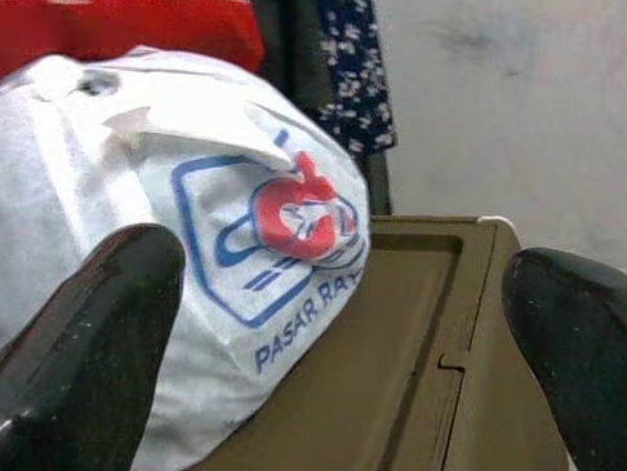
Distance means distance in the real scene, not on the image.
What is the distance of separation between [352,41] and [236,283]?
952mm

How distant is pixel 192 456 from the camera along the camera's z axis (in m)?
0.286

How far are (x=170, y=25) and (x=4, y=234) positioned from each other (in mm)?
200

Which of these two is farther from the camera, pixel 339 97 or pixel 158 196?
pixel 339 97

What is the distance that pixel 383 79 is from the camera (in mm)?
1193

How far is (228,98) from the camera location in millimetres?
322

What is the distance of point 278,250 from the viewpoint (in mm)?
323

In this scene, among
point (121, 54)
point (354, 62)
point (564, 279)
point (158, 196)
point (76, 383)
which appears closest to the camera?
point (76, 383)

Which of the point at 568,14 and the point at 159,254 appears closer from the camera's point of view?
the point at 159,254

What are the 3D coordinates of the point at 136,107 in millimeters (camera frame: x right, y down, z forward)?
(-97, -70, 287)

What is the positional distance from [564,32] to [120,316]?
1.390 m

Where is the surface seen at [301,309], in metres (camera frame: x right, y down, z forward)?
(-0.008, 0.047, 0.337)

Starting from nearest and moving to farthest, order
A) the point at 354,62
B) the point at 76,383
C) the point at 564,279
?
the point at 76,383 < the point at 564,279 < the point at 354,62

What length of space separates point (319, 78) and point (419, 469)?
72.3 centimetres

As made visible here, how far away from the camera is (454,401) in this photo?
278 millimetres

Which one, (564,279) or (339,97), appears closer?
(564,279)

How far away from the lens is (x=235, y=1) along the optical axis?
1.420 feet

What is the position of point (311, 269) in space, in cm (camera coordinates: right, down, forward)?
(-0.1, 2.2, 34.2)

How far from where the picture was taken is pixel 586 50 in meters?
1.217

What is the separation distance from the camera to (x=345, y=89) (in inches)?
45.51

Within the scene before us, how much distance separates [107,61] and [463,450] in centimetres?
32.0

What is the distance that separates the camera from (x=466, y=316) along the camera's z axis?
34.7 centimetres

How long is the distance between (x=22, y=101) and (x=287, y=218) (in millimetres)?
162
